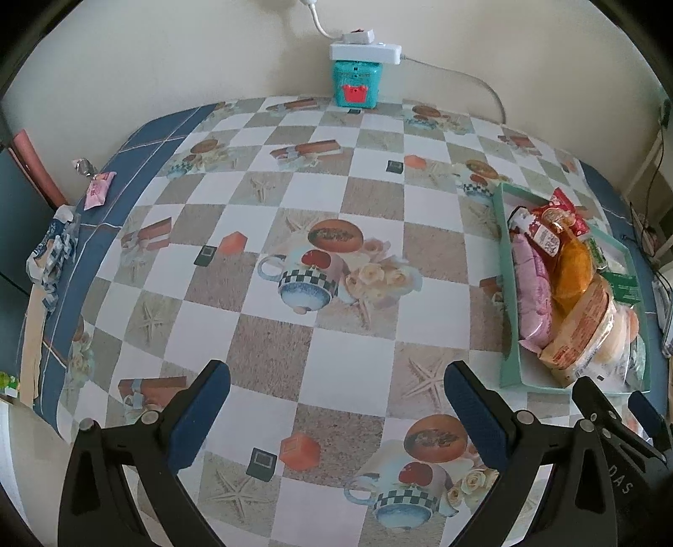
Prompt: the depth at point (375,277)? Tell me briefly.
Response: About 22.4 cm.

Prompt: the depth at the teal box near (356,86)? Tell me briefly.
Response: About 33.0 cm.

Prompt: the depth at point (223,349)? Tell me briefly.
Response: About 19.9 cm.

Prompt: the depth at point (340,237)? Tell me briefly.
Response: About 24.5 cm.

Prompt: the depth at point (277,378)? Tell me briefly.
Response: About 18.8 cm.

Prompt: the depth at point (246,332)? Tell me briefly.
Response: About 20.6 cm.

